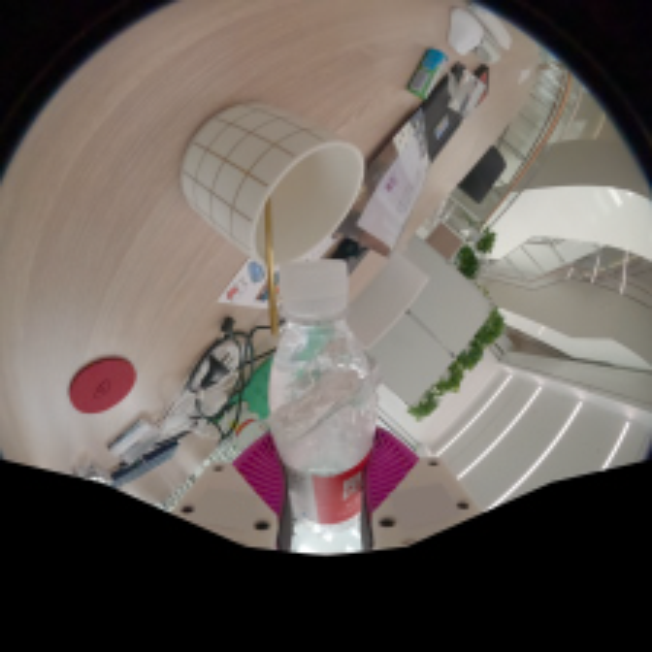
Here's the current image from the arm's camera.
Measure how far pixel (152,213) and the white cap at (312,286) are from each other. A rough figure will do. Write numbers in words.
twelve centimetres
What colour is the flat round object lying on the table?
Red
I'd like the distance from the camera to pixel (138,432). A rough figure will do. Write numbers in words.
twenty-five centimetres
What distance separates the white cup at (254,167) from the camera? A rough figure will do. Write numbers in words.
nine centimetres
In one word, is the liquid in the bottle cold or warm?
Unknown; a photo can't show its temperature.
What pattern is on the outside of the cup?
A grid of thin lines
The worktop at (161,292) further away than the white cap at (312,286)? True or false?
true
